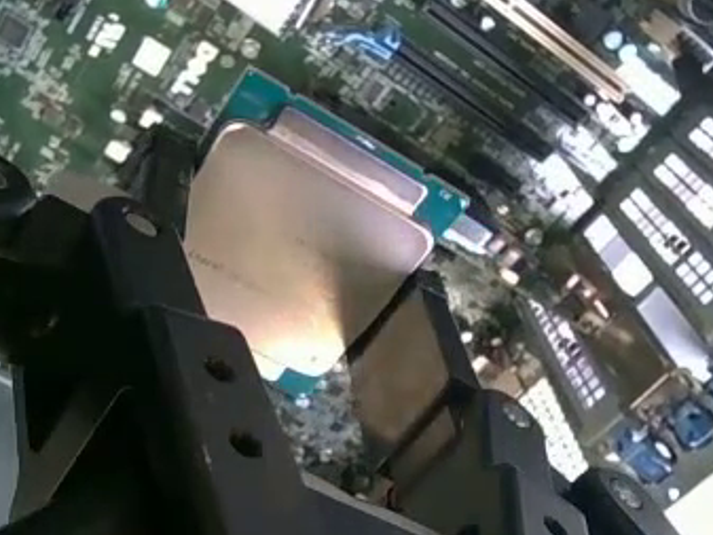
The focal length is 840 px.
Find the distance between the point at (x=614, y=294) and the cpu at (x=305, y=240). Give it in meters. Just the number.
0.256

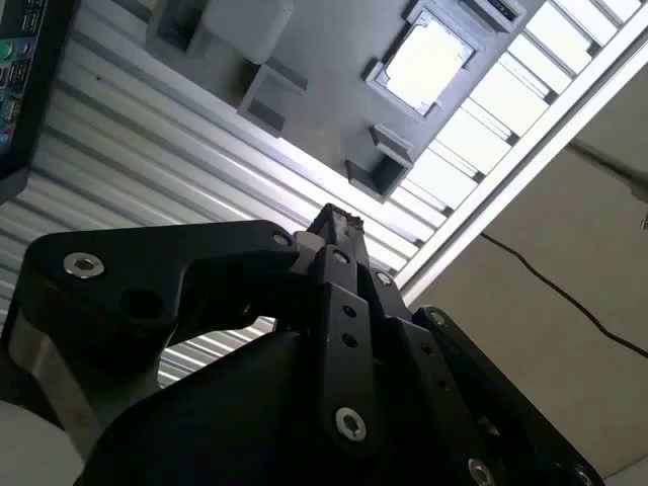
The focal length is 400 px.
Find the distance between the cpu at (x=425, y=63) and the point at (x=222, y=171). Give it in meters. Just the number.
0.180

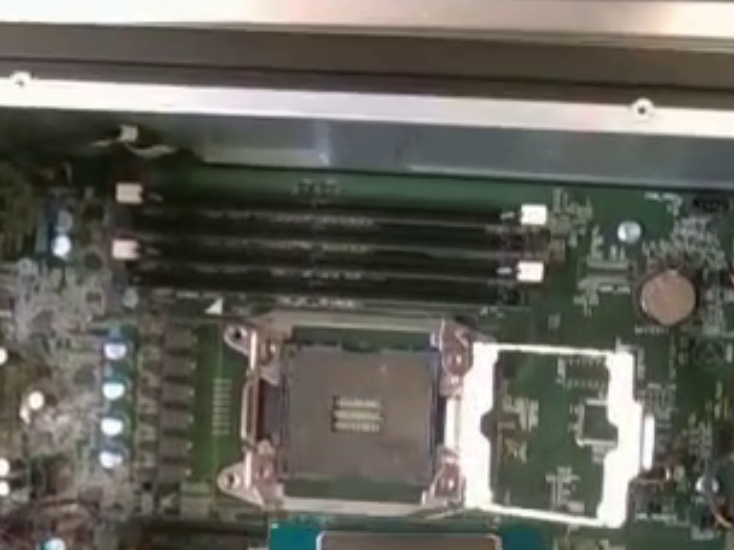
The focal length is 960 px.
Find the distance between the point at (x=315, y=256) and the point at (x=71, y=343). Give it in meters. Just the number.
0.099

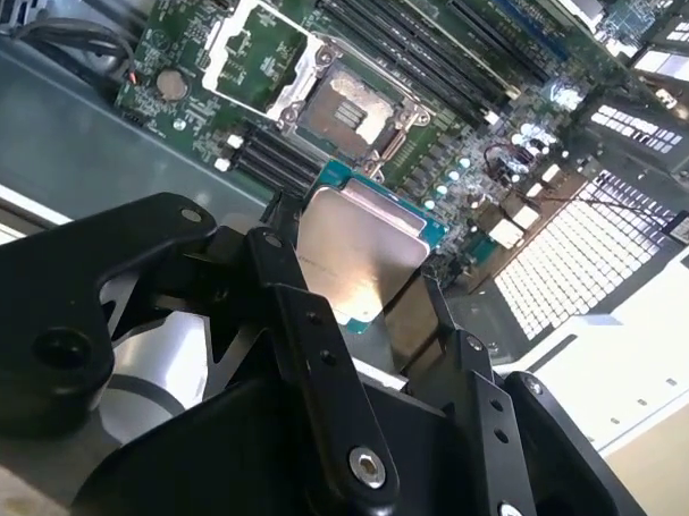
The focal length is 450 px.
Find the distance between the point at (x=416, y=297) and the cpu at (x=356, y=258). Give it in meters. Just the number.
0.023

